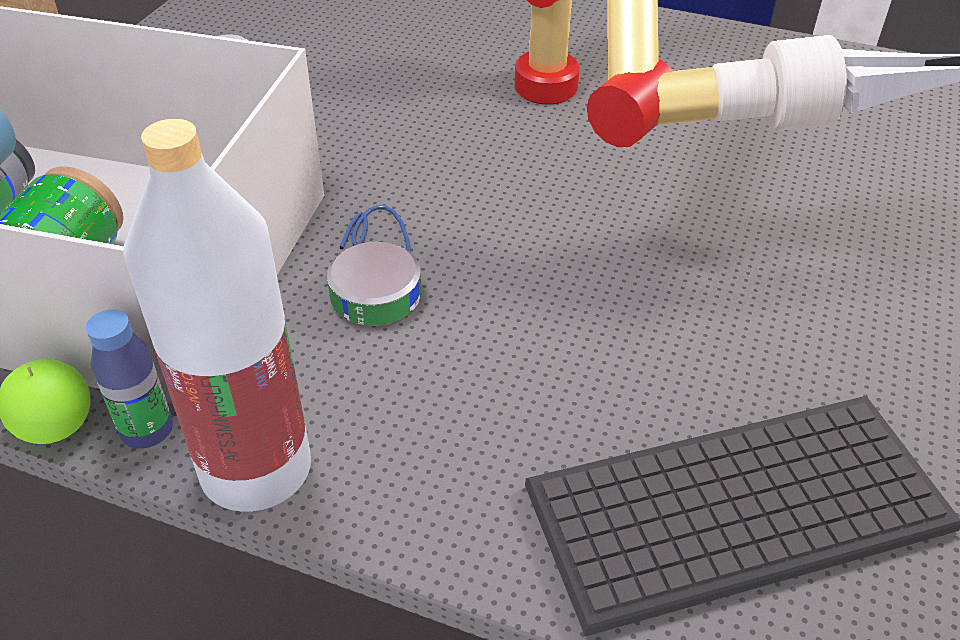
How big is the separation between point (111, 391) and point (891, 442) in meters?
0.607

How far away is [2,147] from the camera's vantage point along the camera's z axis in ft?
2.871

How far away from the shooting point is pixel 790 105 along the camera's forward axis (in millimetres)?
812

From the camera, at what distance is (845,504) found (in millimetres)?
717

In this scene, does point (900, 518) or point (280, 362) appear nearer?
point (280, 362)

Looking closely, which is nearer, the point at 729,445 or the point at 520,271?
the point at 729,445

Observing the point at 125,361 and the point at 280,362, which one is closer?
the point at 280,362

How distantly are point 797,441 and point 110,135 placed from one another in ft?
2.467

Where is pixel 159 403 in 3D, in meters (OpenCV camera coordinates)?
(-0.253, 0.066, 0.753)

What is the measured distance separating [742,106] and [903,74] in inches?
5.34

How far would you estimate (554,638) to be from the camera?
65.7 cm

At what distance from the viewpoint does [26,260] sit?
2.349 ft

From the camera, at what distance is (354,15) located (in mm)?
1282

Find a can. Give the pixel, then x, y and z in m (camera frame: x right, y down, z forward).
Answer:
(374, 283), at (-0.095, -0.033, 0.858)

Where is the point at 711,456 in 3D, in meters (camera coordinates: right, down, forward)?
(0.181, 0.107, 0.747)

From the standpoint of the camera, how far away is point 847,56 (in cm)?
84.2

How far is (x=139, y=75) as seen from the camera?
94.8cm

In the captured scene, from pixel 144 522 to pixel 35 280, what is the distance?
1189 mm
